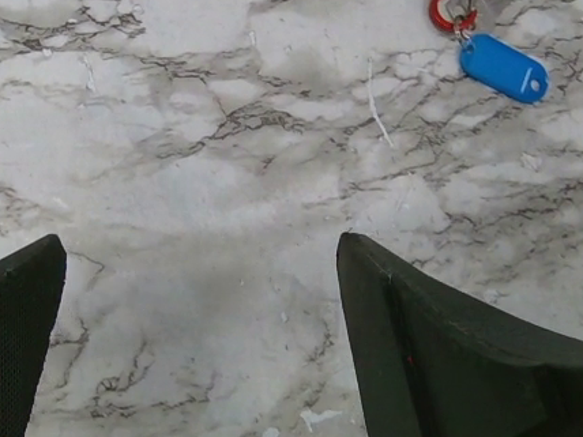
Turning the photo 90 degrees so its left edge becomes the bottom, would the blue-tagged key @ (504, 70) be below or above the gripper?
A: below
B: above
-> B: above
If the robot turns its camera a little to the left, does the blue-tagged key @ (504, 70) move toward the middle of the view?
A: no
B: yes
-> A: no
